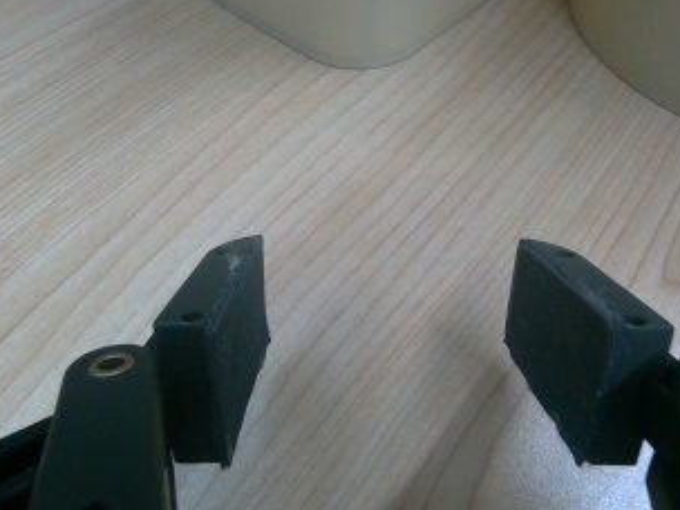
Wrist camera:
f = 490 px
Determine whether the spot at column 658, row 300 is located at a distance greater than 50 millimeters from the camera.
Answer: Yes
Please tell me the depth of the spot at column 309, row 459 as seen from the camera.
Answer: Its depth is about 10.5 centimeters.
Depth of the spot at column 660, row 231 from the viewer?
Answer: Approximately 12.5 centimeters.
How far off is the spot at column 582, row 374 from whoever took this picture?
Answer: Depth: 7.4 centimeters.
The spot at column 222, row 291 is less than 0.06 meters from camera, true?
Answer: No
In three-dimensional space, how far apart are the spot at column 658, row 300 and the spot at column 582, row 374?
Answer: I'd say 5.9 centimeters.
